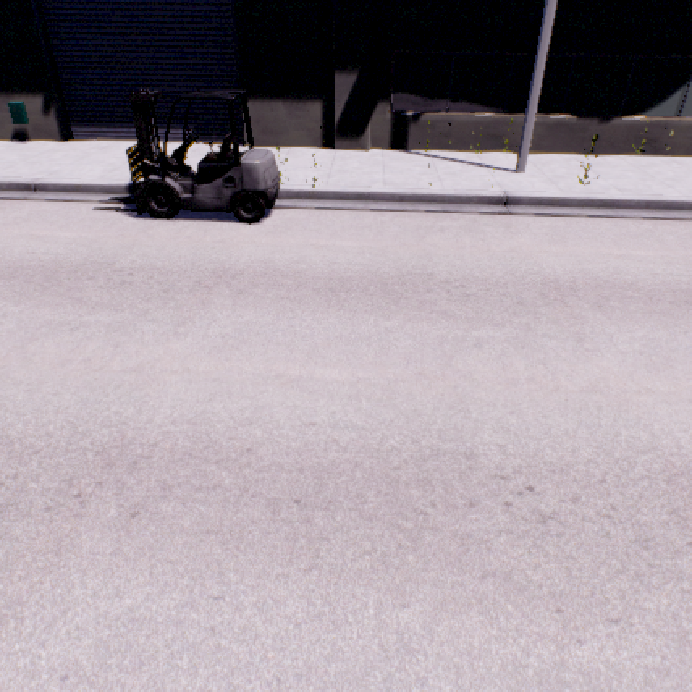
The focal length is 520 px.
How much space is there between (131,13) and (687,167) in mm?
14500

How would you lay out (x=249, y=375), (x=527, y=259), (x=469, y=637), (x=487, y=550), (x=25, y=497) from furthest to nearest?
1. (x=527, y=259)
2. (x=249, y=375)
3. (x=25, y=497)
4. (x=487, y=550)
5. (x=469, y=637)

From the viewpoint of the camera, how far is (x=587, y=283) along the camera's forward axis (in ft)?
25.4

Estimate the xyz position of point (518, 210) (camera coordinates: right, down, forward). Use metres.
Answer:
(3.46, -2.75, 10.27)

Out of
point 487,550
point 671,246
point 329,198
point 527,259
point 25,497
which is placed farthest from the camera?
point 329,198

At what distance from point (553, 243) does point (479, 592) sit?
6.95 meters

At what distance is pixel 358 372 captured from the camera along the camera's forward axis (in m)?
5.81

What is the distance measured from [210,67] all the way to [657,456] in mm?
13340

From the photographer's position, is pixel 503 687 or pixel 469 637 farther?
pixel 469 637

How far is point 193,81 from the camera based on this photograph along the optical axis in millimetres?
13247

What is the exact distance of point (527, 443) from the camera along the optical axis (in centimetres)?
494

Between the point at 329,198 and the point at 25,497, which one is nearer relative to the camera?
the point at 25,497

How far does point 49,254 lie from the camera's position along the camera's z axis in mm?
8287

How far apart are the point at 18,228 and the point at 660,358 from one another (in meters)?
10.4

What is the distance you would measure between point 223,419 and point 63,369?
2087mm

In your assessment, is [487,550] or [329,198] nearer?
[487,550]

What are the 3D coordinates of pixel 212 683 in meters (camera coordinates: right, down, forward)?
(-0.80, 1.99, 3.24)

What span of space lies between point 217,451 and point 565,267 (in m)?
6.21

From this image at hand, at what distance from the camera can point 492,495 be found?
4.44 meters

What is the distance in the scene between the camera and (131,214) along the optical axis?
32.6 ft

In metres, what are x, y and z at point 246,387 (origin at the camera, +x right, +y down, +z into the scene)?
(-1.06, 0.42, 5.55)

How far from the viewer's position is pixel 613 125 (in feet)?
43.3

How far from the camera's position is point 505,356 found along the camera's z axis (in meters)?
6.12
